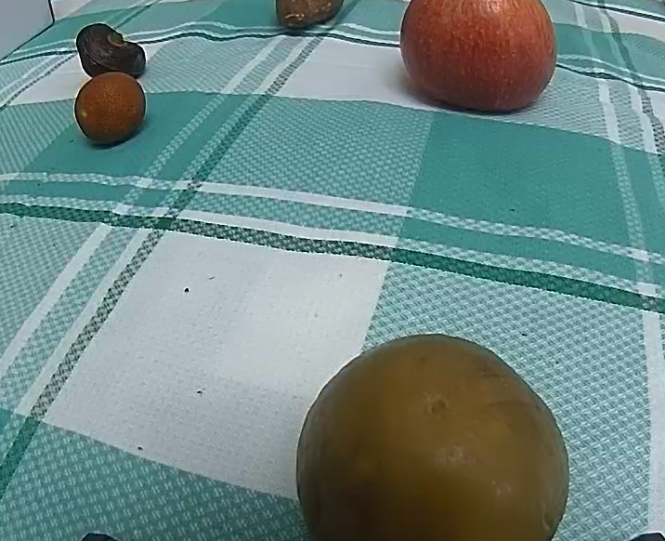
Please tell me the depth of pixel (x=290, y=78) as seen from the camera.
0.270 m
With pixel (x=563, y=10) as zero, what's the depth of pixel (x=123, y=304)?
-0.202 m
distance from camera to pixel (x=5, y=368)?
0.145 m
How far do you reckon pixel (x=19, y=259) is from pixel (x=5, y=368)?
0.052 m
